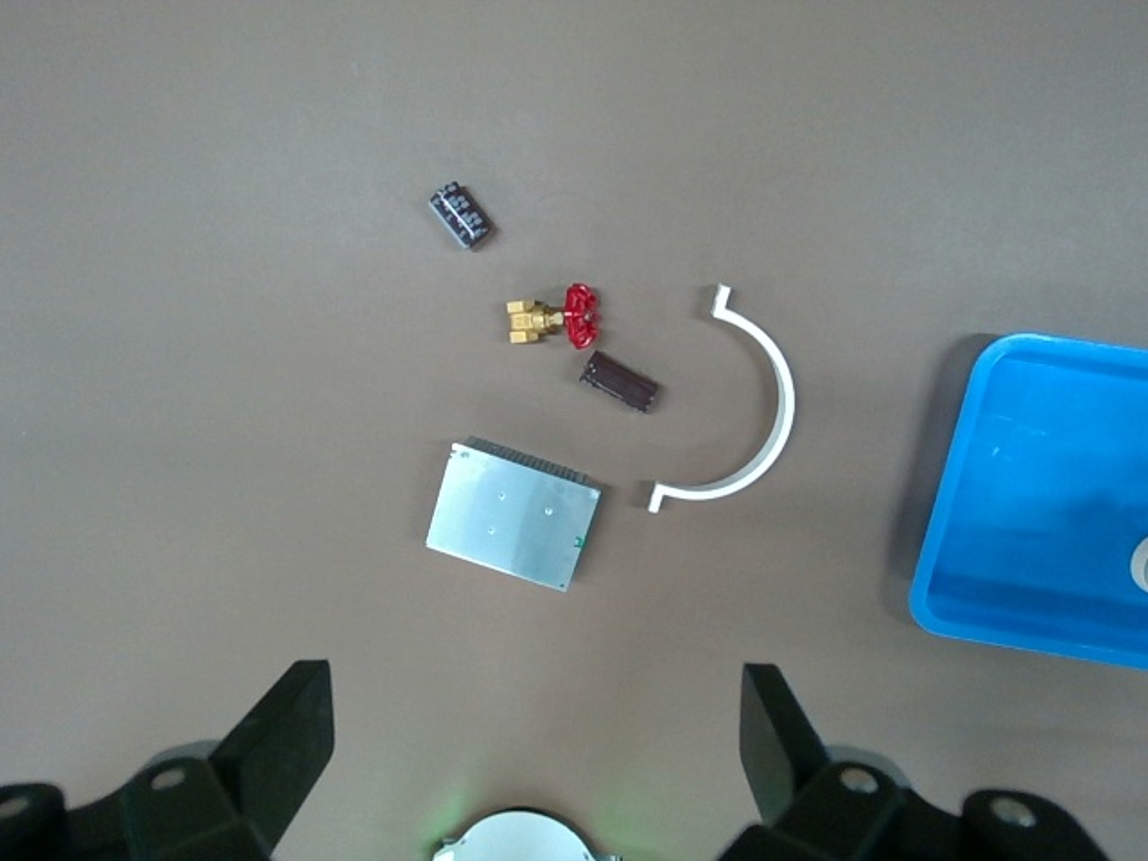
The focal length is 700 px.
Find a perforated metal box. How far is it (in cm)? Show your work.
Pixel: (512, 512)
Edge pixels: (442, 489), (585, 536)
Span in the image = sqrt((585 - 442)**2 + (536 - 489)**2) = 151 px
Physical span ~ 12.8 cm
Distance = focal length * physical span / span in the image = 700 * 12.8 / 151 = 59.3 cm
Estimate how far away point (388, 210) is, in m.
0.58
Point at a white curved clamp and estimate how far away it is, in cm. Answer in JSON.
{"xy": [786, 395], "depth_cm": 56.8}
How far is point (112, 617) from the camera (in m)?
0.68
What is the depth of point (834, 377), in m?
0.58
